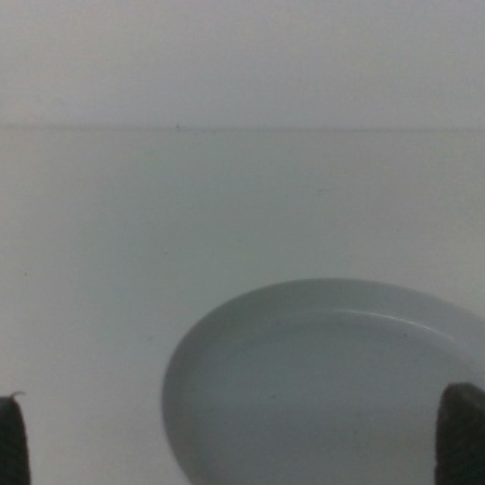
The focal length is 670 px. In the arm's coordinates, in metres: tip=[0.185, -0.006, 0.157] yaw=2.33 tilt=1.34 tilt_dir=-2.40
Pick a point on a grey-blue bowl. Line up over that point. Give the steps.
Grey-blue bowl: pixel (344, 387)
Where the gripper would land: below the image
Offset right in the image ≈ 0.066 m
Offset up in the image ≈ 0.155 m
Image right, in the arm's axes = (cos(yaw), sin(yaw)) = (cos(2.33), sin(2.33)) = (-0.688, 0.725)
Image up, in the arm's axes = (-sin(yaw), cos(yaw)) = (-0.725, -0.688)
Move = offset right · image right + offset up · image up = 0.066 · (-0.688, 0.725) + 0.155 · (-0.725, -0.688) = (-0.158, -0.059) m
New position = tip + move = (0.185, -0.006) + (-0.158, -0.059) = (0.027, -0.065) m
Length of the move = √((-0.158)² + (-0.059)²) = 0.169 m
Lined up before the move (within 0.02 m)? 0.169 ≥ 0.02, so no
